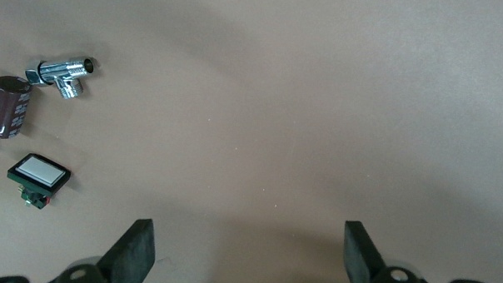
Input: At which pixel can you see a chrome fitting, and how far away, in inches?
Output: x=62, y=72, 12.0 inches
Input: Can you see the brown cylinder?
Output: Yes
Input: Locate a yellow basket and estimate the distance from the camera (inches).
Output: I'd need a view that shows the yellow basket, and this one doesn't.
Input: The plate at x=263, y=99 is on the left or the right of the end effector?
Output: The camera can't see the plate from here.
